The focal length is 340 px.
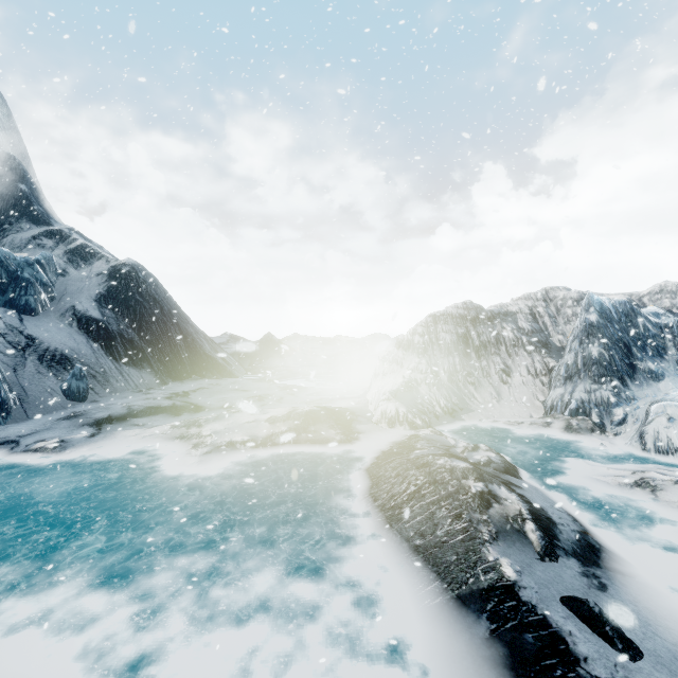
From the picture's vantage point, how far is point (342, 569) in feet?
19.1

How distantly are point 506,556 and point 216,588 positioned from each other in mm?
4647

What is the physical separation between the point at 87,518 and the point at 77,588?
2.72 m

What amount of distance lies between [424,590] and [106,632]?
4570 millimetres

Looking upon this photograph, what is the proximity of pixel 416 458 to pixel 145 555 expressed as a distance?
6140 mm

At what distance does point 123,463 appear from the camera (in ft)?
36.3

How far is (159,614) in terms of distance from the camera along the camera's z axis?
16.6 ft

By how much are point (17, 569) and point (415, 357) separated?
585 inches

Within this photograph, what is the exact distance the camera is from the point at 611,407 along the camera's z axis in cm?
1223

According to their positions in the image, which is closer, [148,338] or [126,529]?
[126,529]

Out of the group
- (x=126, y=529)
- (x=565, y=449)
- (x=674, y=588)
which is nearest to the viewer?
(x=674, y=588)

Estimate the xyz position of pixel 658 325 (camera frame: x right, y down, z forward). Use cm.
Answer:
(1430, -59, 1518)

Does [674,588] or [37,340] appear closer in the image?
[674,588]

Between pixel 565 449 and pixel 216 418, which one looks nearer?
pixel 565 449

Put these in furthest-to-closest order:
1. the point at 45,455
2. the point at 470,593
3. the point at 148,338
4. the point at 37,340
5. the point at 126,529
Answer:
1. the point at 148,338
2. the point at 37,340
3. the point at 45,455
4. the point at 126,529
5. the point at 470,593

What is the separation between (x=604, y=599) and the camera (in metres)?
4.54

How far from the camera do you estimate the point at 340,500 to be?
8047mm

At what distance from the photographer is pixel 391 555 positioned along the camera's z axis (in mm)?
5887

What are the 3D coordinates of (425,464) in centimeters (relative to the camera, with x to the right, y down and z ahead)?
(196, 286, 771)

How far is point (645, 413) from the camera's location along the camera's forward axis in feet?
35.6

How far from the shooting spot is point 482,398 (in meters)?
15.2

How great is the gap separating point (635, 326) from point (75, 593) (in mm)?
20750

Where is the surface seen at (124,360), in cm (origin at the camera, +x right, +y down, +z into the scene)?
(-1488, 151, 2352)
